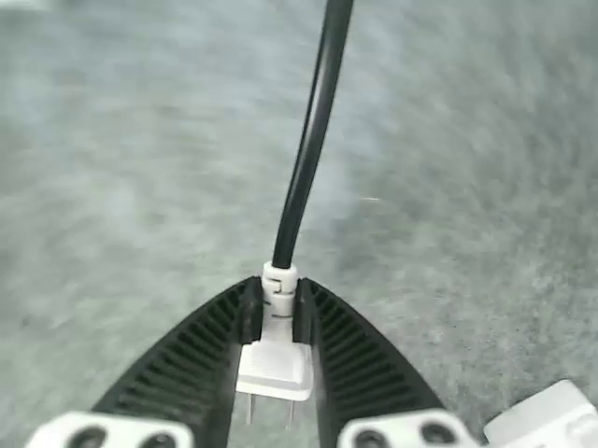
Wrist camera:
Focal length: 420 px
Query: please estimate depth for point 249,104
Give it in millimetres.
Result: 160 millimetres
Query: Looking at this photo, what's the depth of point 397,278, in millimetres?
Result: 187 millimetres
Query: Distance of the white two-prong plug located at 274,362 from the lens, in millimetres?
Result: 126 millimetres
Query: How far away from the viewer does point 499,146 sit, in millimetres?
Result: 169 millimetres
Query: does point 15,374 exceed 90 millimetres in distance from the camera
Result: yep
Query: I'd like to know the distance between the white two-prong plug located at 274,362 and point 249,104. Give it in millimetres.
Result: 93 millimetres
